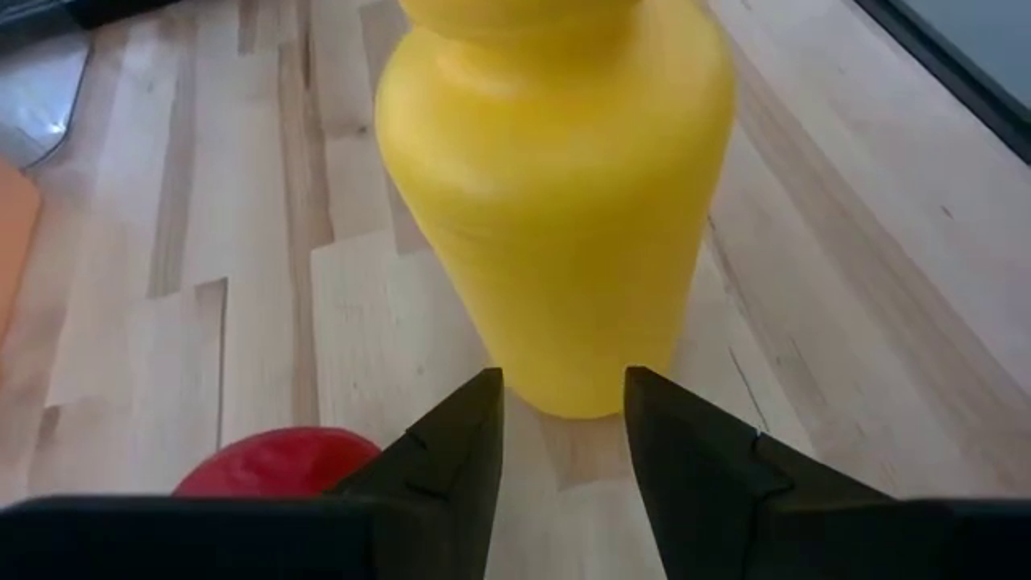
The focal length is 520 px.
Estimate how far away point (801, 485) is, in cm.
6.0
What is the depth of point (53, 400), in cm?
23.9
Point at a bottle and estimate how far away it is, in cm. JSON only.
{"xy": [556, 99], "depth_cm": 8.9}
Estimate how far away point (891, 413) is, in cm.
18.3
